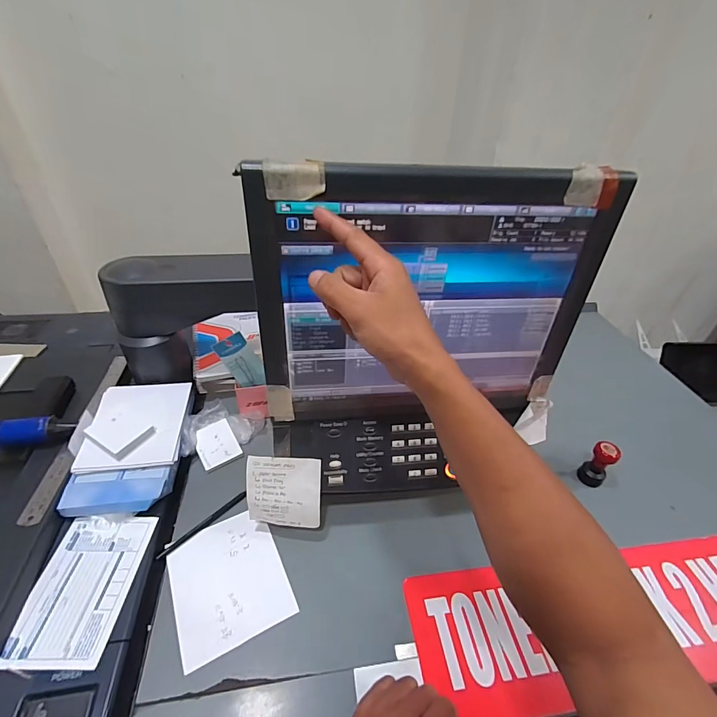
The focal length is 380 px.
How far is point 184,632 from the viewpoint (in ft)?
1.412

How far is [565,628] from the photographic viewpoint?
0.837 feet

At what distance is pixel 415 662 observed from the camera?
1.379 ft

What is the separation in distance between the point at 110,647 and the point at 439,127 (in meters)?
1.327

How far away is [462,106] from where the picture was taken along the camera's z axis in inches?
42.48

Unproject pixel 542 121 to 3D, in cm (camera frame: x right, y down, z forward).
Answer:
(49.0, -63.1, 102.1)

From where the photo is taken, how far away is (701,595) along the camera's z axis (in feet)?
1.618

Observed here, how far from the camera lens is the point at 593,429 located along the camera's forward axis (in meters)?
1.047

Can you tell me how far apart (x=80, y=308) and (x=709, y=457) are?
1.659m

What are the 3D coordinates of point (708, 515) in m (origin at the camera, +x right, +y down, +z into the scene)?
(0.722, 0.324, 0.791)

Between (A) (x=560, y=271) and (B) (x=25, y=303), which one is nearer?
(A) (x=560, y=271)

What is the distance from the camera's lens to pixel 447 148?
1.153 metres

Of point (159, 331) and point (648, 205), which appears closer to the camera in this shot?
point (159, 331)

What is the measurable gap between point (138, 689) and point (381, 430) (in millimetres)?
367

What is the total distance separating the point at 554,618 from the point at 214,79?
4.354ft

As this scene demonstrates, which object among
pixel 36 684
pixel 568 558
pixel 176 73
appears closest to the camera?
pixel 568 558

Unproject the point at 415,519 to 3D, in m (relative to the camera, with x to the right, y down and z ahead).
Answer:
(0.078, 0.219, 0.522)

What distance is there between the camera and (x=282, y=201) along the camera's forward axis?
328 millimetres

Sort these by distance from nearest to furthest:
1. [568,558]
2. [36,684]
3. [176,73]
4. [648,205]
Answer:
1. [568,558]
2. [36,684]
3. [176,73]
4. [648,205]

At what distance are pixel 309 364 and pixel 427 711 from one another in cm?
34.8

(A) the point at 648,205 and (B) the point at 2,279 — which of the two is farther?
(A) the point at 648,205

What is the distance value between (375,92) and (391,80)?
0.176ft

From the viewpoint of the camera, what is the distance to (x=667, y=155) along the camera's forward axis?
150.5 centimetres
